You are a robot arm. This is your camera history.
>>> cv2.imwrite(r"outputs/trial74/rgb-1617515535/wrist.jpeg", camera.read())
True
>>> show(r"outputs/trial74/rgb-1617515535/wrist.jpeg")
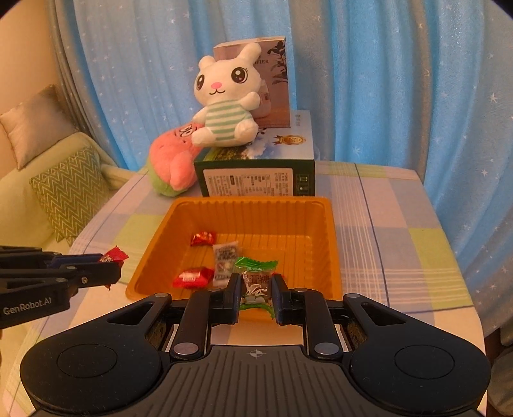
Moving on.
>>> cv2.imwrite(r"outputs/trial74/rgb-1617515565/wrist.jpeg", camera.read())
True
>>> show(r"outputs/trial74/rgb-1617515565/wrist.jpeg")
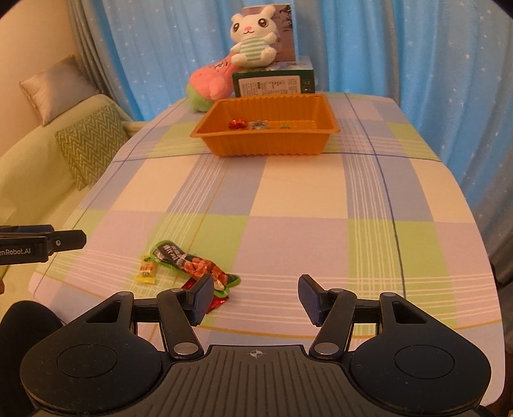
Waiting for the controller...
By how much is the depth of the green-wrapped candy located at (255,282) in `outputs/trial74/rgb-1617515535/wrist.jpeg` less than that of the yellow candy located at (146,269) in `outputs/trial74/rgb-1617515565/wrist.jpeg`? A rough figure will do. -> 17 cm
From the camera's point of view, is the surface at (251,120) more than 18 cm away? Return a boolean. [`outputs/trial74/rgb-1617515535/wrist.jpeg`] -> true
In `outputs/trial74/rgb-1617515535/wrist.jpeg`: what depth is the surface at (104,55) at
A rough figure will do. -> 77 cm
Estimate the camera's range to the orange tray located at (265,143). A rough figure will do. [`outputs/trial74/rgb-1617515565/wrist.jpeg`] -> 42 cm
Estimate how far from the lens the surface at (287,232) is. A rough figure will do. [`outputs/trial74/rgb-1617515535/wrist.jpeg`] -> 41 cm
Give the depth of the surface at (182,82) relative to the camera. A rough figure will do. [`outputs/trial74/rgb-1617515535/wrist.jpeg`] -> 69 cm
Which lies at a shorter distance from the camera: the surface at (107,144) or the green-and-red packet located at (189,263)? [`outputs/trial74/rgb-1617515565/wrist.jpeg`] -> the green-and-red packet located at (189,263)
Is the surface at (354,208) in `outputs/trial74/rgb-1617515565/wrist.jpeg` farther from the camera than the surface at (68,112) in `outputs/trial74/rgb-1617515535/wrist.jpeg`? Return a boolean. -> false
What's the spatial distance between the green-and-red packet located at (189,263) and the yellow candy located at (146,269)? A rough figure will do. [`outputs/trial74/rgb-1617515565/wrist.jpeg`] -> 8 cm
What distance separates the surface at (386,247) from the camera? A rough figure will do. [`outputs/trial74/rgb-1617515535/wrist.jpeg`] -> 37 cm
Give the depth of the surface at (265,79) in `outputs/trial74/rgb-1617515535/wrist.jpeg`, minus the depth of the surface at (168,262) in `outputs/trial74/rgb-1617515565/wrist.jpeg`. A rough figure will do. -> 11 cm
